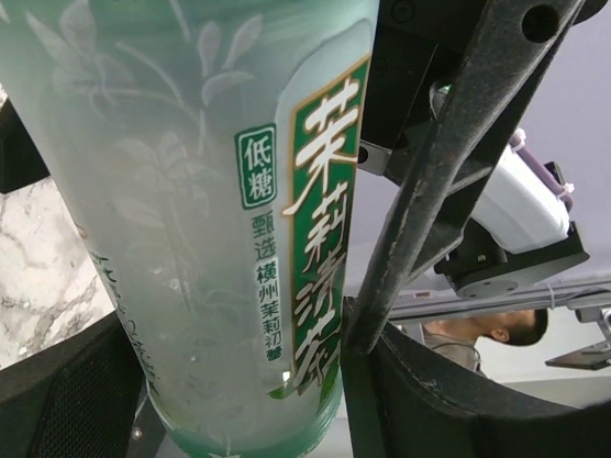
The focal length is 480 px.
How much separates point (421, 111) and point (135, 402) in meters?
0.12

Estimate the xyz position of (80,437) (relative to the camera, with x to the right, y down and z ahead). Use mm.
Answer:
(-43, 40, 85)

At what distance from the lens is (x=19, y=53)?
5.7 centimetres

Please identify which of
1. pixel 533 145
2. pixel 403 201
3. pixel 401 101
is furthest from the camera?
pixel 533 145

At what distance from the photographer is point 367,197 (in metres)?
0.85

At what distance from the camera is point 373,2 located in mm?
69

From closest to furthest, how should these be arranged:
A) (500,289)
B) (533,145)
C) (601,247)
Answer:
(500,289) → (533,145) → (601,247)

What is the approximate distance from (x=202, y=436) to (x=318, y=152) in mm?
82

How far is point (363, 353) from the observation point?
0.357 ft

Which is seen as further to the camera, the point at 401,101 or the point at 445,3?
the point at 401,101

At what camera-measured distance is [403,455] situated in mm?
83

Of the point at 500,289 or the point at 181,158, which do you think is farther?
the point at 500,289

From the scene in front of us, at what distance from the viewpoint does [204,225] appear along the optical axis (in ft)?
0.25

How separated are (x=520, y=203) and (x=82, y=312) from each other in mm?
398

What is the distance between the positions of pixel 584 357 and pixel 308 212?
97.7 centimetres

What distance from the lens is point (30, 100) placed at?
62 mm

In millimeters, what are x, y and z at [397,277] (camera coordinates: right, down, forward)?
(18, 10, 97)

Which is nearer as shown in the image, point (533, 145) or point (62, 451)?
point (62, 451)

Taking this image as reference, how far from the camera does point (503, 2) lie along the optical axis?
10.8cm

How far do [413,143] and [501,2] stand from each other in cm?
6.0

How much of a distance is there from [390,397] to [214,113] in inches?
2.44

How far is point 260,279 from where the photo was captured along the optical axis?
8.7 centimetres

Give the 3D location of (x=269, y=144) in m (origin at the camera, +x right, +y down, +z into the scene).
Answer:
(-0.005, -0.012, 0.069)
